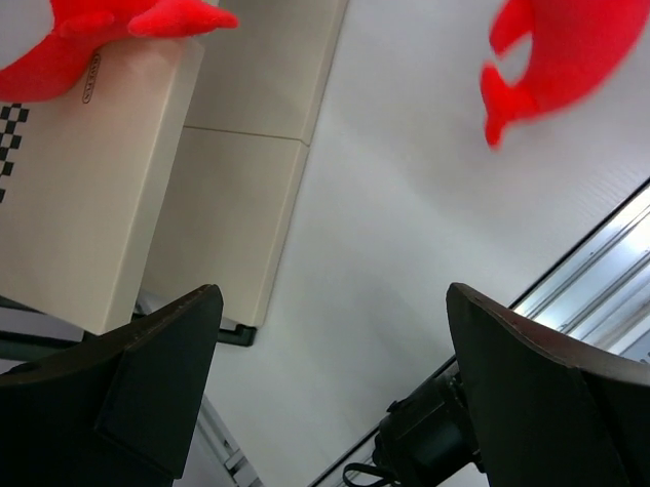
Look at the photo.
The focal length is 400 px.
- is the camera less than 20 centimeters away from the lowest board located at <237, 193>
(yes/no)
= No.
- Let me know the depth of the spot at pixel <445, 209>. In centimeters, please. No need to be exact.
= 43
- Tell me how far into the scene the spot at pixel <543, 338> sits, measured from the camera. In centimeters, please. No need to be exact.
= 9
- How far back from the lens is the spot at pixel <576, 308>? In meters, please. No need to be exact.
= 0.38
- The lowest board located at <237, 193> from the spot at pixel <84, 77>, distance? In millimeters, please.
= 208
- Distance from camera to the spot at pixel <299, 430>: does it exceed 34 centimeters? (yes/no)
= Yes.
